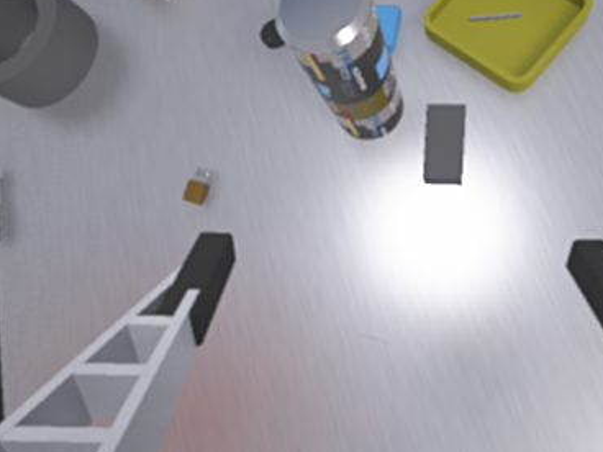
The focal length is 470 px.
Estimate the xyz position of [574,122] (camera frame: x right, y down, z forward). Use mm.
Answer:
(195, -75, 304)

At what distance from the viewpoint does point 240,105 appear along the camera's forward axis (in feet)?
1.32

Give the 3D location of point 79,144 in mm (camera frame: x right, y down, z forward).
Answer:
(-197, -76, 451)

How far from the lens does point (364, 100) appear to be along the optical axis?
0.29 metres

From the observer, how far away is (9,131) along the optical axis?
19.02 inches

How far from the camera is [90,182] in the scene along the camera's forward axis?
0.44 metres

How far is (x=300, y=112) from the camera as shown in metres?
0.38

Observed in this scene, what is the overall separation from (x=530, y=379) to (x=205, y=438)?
0.23 m

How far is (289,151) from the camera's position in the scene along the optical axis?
0.38 m

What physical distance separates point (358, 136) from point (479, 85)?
0.329ft

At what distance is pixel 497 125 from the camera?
32.3 cm

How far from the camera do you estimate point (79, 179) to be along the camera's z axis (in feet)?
1.45
